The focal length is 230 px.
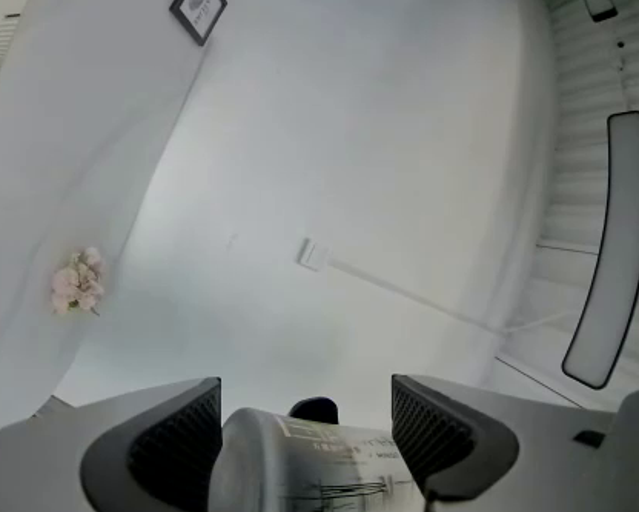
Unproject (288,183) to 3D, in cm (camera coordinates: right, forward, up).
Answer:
(-11.3, 81.2, 26.1)

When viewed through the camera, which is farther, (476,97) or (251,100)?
(476,97)

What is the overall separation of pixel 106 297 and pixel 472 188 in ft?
5.07

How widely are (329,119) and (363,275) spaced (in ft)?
2.08

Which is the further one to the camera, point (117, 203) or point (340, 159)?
point (340, 159)

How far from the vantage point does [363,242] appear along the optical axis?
0.92 metres

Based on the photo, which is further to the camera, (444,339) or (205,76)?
(444,339)

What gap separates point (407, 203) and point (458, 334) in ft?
2.46

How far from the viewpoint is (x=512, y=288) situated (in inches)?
43.83

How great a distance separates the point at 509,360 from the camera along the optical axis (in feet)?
3.50

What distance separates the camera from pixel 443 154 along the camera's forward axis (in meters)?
0.95

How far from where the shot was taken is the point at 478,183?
99.3cm

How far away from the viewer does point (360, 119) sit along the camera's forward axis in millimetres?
845

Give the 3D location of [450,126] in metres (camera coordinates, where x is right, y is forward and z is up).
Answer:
(0.618, 0.937, 0.617)

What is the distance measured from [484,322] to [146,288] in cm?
161.1

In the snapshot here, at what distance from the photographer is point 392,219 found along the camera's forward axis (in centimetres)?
92.8

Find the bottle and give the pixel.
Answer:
(318, 498)

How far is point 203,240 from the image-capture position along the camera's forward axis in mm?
748
